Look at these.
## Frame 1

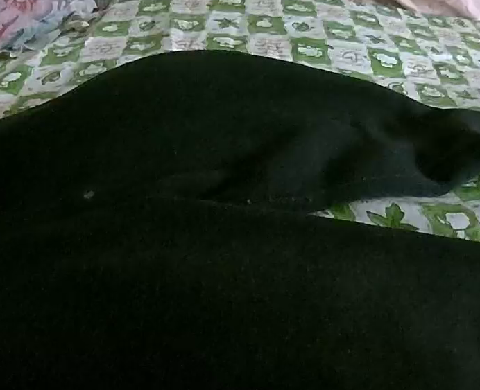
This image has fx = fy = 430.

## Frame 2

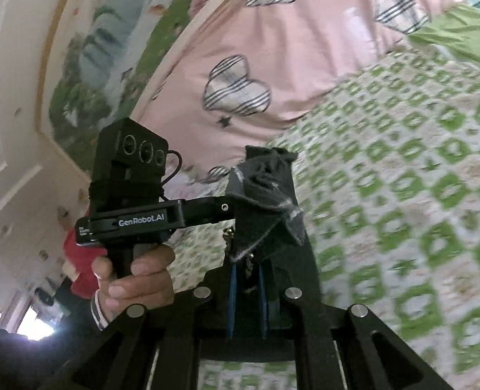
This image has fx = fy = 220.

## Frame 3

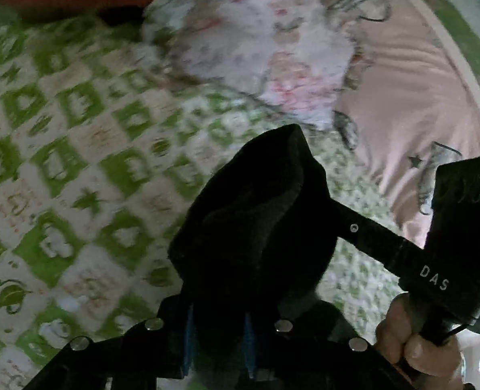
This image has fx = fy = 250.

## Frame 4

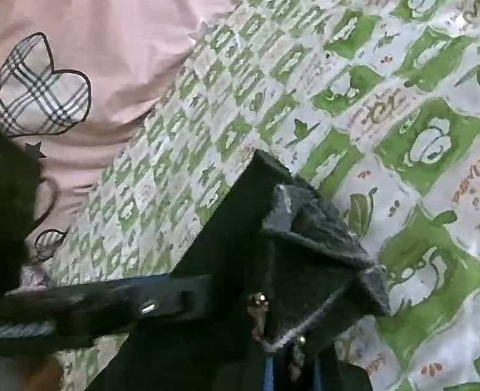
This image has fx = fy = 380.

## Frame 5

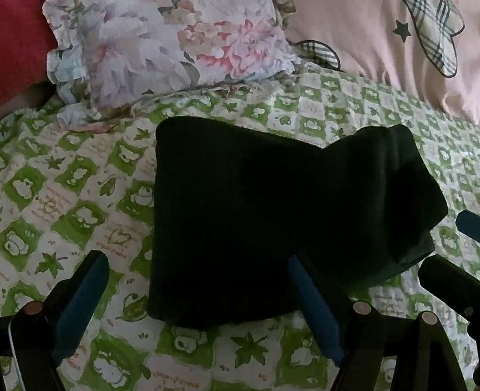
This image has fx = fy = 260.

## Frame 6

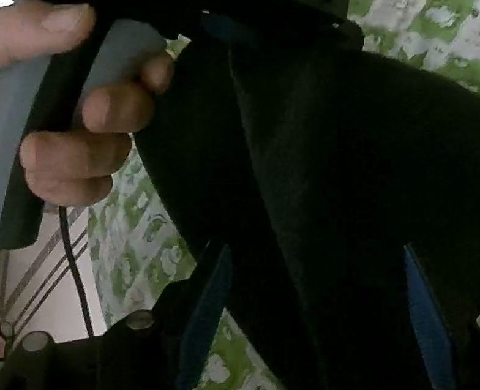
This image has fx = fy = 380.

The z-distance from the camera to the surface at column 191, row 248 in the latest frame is 222 millimeters.
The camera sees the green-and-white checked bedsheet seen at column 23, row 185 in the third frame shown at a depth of 125 millimeters.
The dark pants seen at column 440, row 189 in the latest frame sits 128 millimeters from the camera.
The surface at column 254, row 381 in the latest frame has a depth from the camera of 167 millimeters.
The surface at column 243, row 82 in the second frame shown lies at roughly 536 millimeters from the camera.
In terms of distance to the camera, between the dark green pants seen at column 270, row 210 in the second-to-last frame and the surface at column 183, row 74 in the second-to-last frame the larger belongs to the surface at column 183, row 74 in the second-to-last frame.
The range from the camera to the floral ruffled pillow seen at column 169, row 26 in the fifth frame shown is 289 millimeters.
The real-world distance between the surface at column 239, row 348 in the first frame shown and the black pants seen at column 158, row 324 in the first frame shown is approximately 30 millimeters.
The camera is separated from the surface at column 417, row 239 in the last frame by 129 millimeters.
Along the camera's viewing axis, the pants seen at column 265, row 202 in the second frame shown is 102 millimeters out.
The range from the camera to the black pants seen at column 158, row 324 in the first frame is 145 millimeters.
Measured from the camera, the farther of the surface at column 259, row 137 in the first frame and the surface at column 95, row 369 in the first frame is the surface at column 259, row 137 in the first frame.
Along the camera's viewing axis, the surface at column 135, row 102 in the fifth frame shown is 309 millimeters out.
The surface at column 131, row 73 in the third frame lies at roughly 246 millimeters from the camera.
